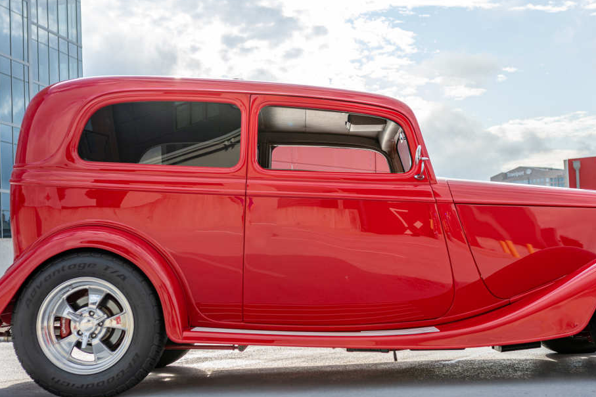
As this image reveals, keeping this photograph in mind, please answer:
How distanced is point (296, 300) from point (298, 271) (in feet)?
0.57

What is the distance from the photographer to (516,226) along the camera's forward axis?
4183mm

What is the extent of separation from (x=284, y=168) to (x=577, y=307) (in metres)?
1.96

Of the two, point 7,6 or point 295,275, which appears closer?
point 295,275

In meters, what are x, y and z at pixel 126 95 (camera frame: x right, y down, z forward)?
(-1.06, -0.64, 4.19)

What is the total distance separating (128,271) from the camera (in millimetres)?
3804

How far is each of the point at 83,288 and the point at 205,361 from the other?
1.65 meters

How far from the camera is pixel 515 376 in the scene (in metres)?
4.17

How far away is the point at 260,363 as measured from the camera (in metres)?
5.03

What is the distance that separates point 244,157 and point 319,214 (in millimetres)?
586

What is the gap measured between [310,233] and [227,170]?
634mm

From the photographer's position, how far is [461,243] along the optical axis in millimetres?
4069

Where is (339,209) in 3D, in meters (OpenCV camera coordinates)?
(0.25, 0.07, 3.99)

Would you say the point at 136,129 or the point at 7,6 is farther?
the point at 7,6

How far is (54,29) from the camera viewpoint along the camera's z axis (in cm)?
4028

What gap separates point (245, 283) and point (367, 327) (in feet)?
2.59

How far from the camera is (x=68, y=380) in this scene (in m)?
3.75

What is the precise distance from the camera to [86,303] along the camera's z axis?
151 inches

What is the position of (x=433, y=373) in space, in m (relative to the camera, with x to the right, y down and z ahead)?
(0.91, 1.17, 4.36)

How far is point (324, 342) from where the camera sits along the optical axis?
3795mm

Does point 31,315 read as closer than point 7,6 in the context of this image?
Yes
